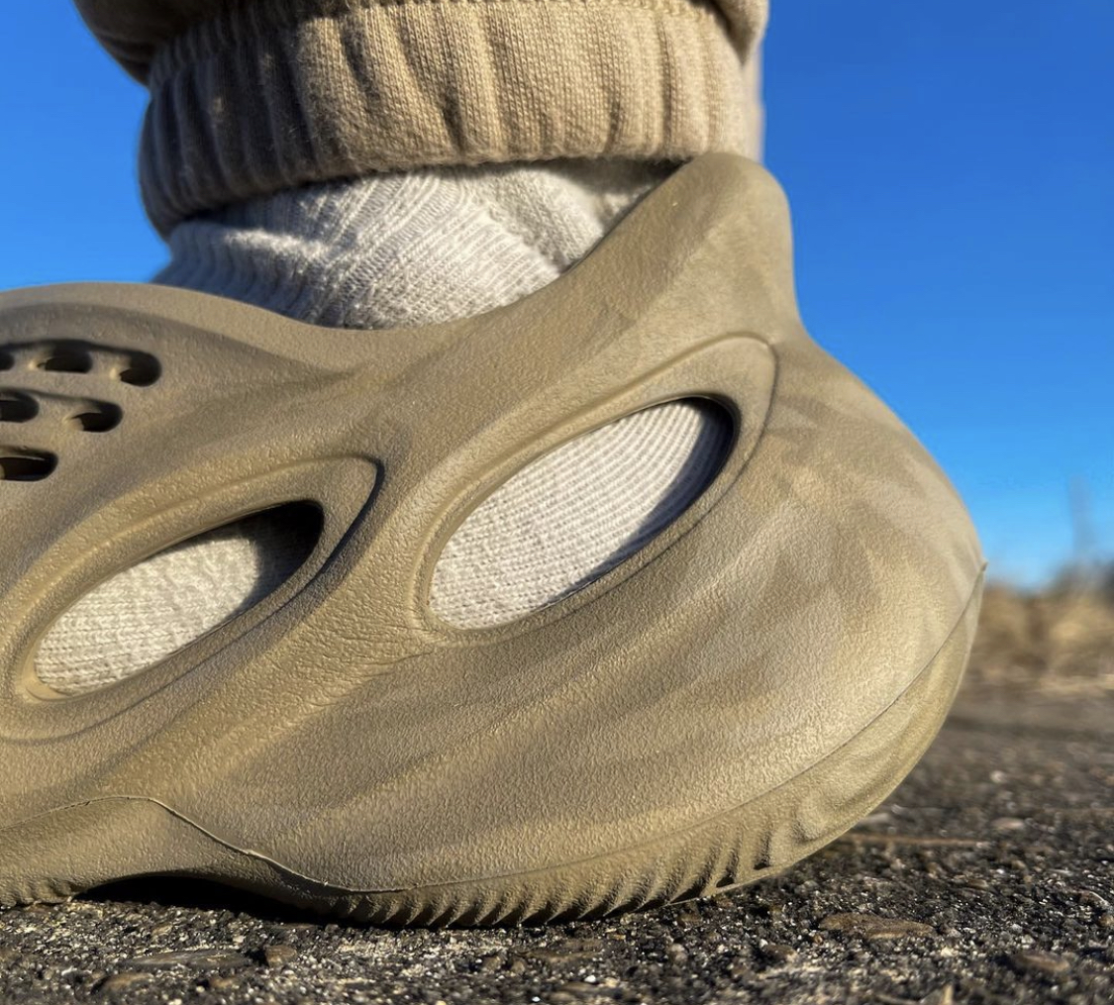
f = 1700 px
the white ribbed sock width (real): 7.9 centimetres.
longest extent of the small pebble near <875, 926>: 1.5 centimetres.
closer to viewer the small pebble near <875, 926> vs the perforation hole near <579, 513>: The small pebble.
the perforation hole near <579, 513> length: 5.3 centimetres.
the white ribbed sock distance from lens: 27.2 centimetres.
